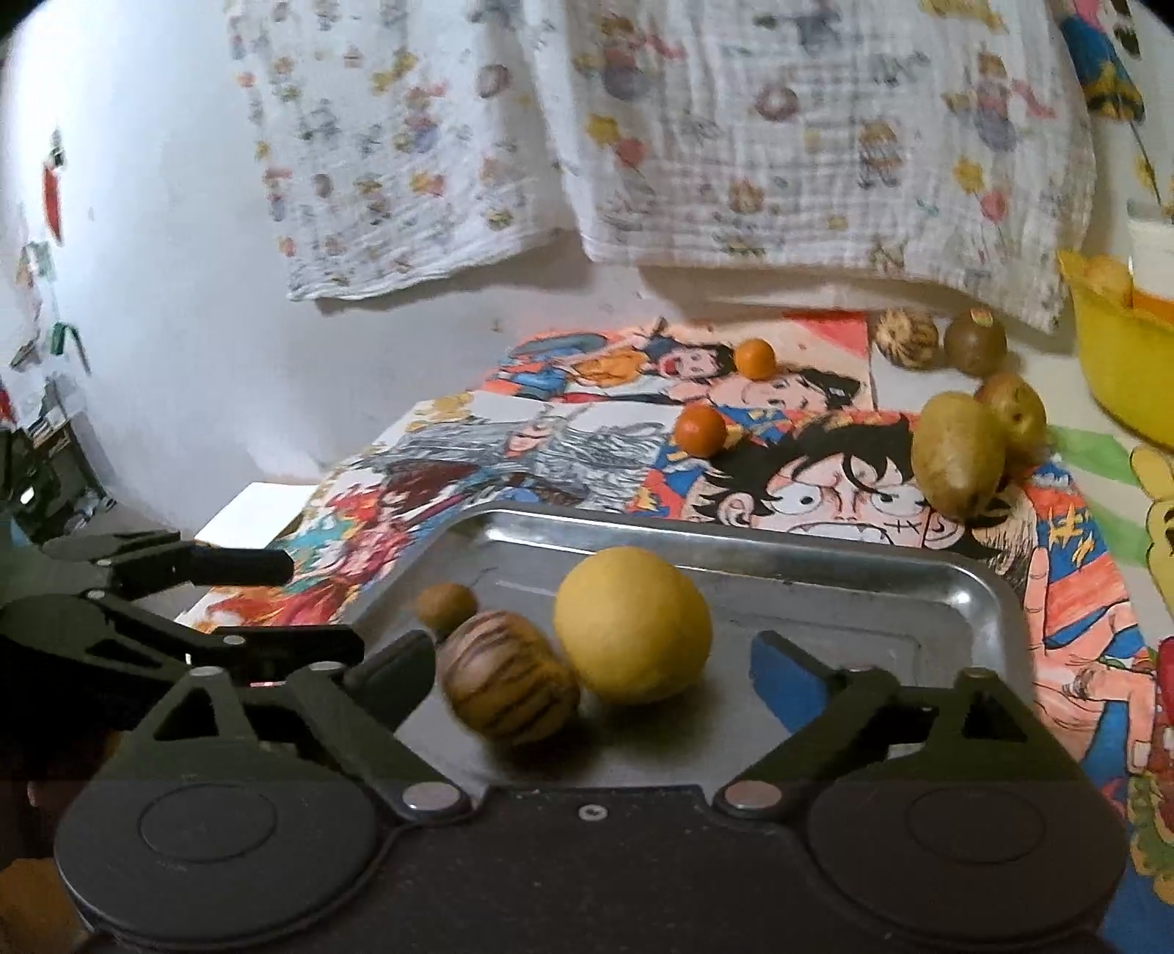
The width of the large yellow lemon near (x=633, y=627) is 5.1 centimeters.
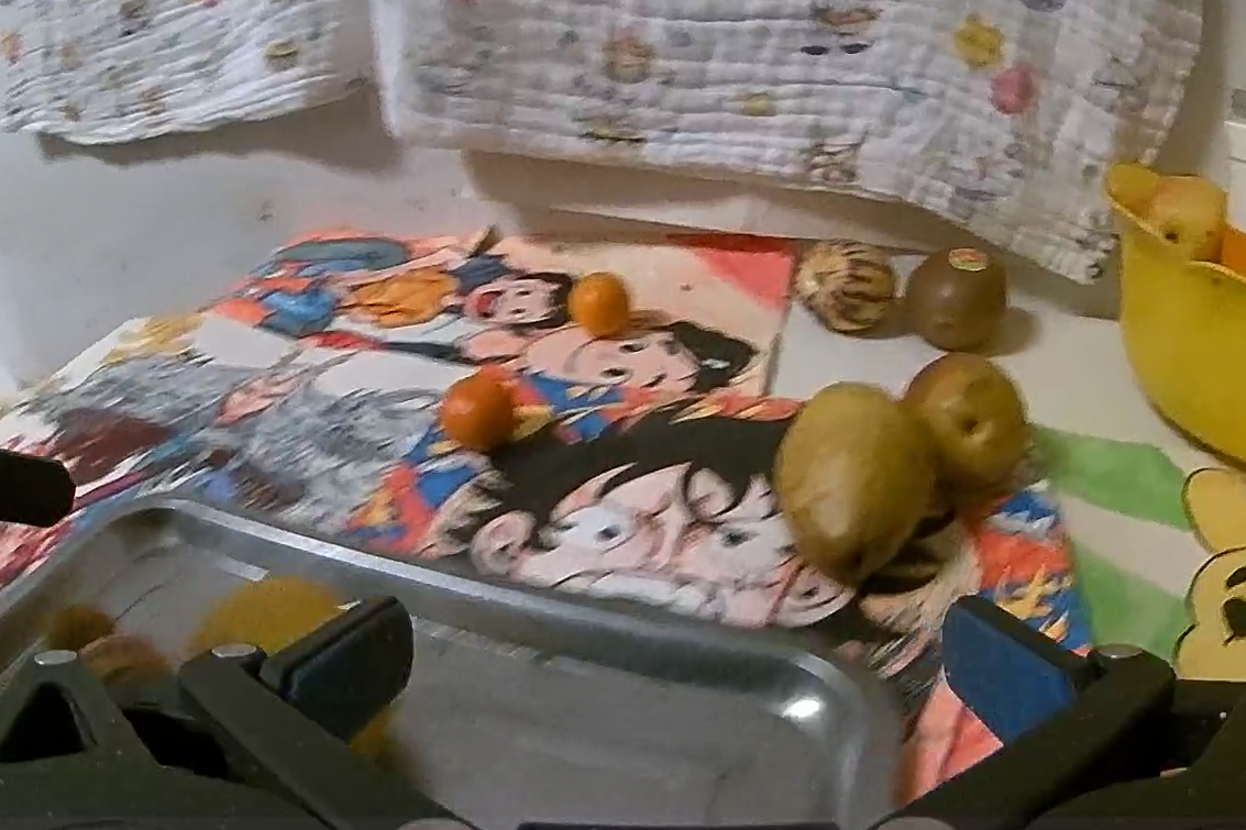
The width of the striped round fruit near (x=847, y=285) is 5.3 centimeters.
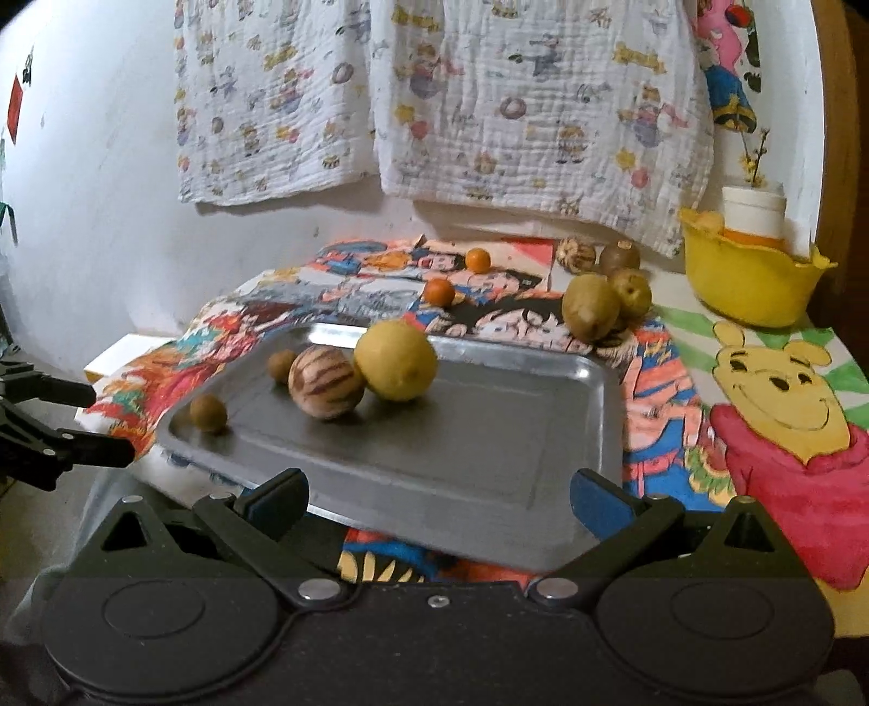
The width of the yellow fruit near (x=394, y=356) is 4.8 centimeters.
